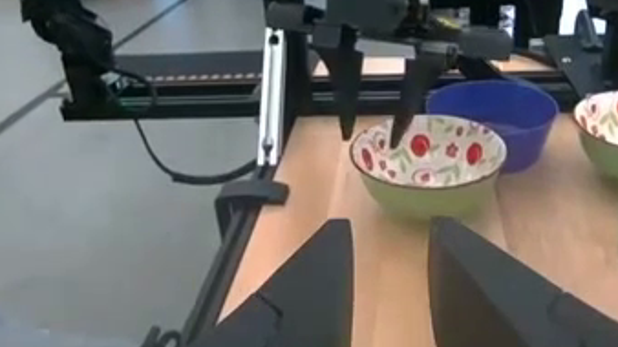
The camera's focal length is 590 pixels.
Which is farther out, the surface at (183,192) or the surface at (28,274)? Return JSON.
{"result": "surface at (183,192)"}
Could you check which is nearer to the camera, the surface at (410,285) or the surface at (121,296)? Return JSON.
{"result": "surface at (410,285)"}
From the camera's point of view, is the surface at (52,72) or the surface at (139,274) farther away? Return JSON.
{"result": "surface at (52,72)"}
